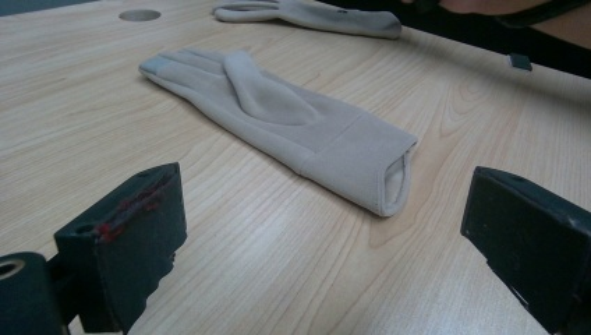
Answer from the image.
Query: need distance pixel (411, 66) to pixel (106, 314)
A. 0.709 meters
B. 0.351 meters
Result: B.
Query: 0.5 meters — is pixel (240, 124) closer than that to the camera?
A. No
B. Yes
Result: B.
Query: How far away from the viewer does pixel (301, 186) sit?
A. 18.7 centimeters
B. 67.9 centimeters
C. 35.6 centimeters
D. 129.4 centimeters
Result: A.
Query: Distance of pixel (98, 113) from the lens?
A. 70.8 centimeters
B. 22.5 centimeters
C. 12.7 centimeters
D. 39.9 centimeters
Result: B.
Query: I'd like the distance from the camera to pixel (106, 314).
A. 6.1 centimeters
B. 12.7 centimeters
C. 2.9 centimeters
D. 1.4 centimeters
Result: A.
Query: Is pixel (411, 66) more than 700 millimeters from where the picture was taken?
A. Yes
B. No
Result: B.
